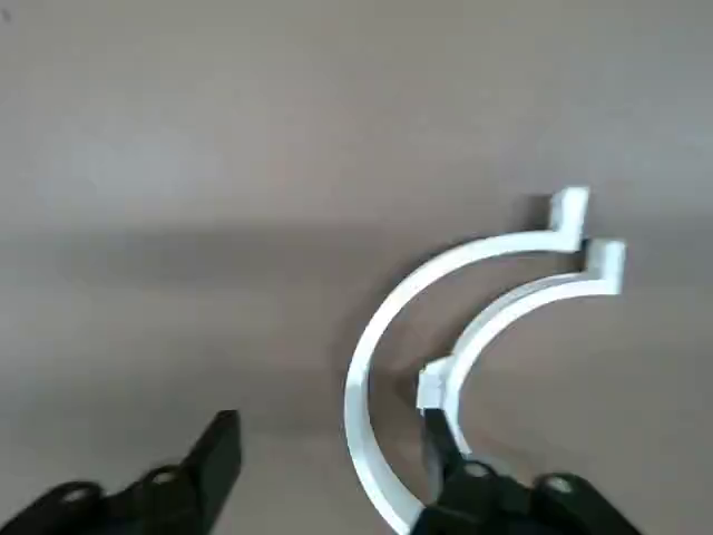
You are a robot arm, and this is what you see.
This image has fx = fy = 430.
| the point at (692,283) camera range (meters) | 0.18 |
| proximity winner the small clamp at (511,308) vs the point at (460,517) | point at (460,517) |
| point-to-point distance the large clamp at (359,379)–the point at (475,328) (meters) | 0.06 |
